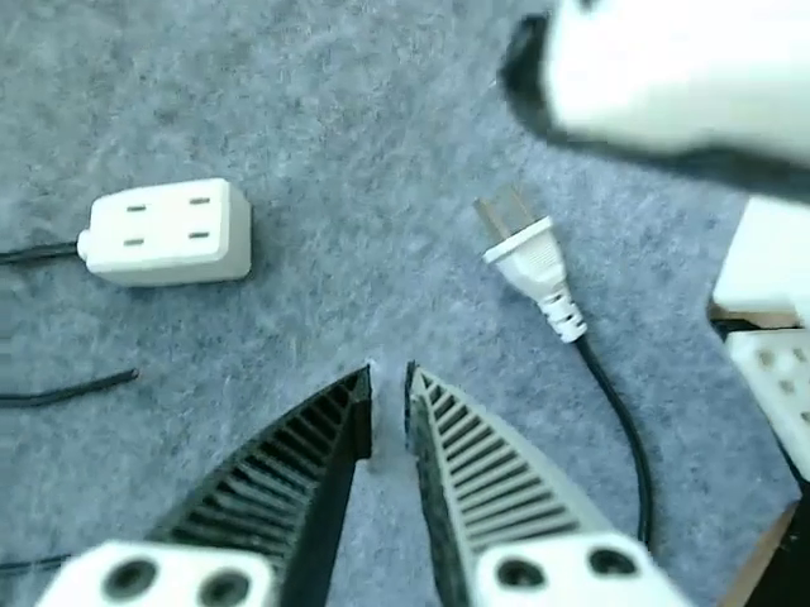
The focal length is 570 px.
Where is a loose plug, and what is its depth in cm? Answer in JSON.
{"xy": [522, 247], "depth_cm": 17.4}
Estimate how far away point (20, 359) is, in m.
0.206
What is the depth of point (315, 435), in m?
0.108
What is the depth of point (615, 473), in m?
0.183
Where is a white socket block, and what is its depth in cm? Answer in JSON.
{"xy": [168, 233], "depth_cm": 17.9}
